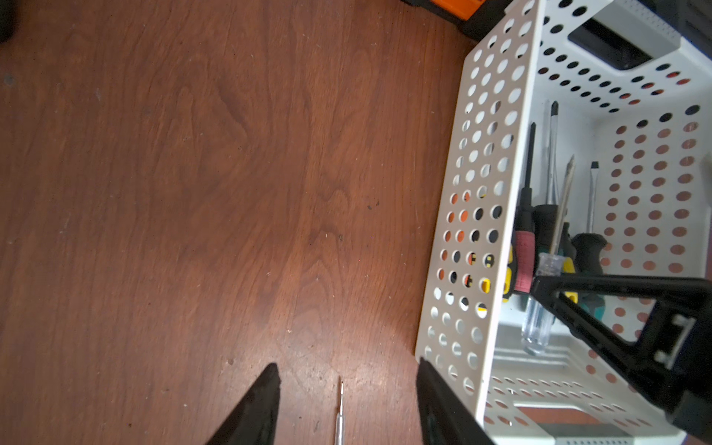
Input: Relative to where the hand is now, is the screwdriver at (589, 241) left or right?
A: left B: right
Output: B
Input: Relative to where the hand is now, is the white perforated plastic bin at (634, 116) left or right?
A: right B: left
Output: A
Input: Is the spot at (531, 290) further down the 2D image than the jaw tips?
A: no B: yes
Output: A
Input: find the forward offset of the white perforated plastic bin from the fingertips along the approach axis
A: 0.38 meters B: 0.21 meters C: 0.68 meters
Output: B
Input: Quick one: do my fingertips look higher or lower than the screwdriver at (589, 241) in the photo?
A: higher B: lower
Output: B
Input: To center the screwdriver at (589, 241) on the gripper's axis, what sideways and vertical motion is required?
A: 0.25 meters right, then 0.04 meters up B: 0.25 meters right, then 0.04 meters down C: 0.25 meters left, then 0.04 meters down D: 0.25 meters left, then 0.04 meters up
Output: B
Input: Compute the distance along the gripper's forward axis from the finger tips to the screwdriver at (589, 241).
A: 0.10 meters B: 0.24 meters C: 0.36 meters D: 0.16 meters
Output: D
